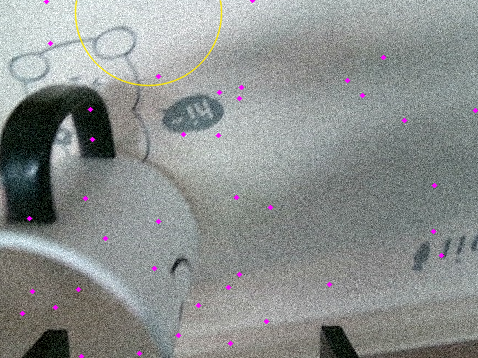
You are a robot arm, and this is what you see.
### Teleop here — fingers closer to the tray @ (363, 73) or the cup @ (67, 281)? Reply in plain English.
I'd say the cup.

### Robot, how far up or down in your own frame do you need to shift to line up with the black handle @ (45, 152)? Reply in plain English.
Moving 2.9 inches up aligns it.

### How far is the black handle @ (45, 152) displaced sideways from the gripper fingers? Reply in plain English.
Maybe 1.7 inches to the left.

